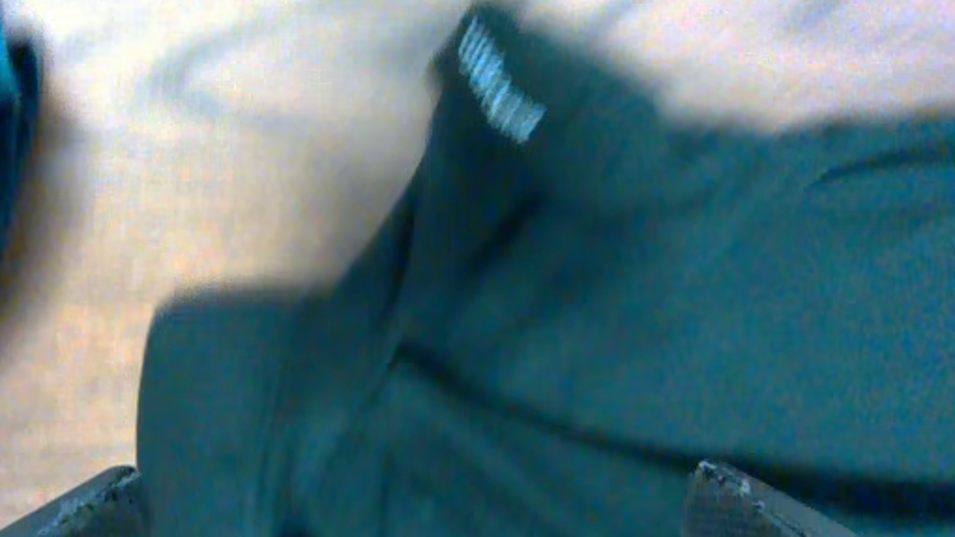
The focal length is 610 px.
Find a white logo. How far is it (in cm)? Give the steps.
Pixel: (512, 111)
Edges: (461, 39), (529, 133)
Size in pixels = sqrt((529 - 461)^2 + (133 - 39)^2) = 116 px
True size ≈ 5.1 cm
Depth = focal length * true size / size in pixels = 610 * 5.1 / 116 = 26.8 cm
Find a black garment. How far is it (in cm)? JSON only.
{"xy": [648, 296], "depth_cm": 25.7}
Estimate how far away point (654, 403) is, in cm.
24.7
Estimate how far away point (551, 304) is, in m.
0.256
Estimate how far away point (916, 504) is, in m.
0.235
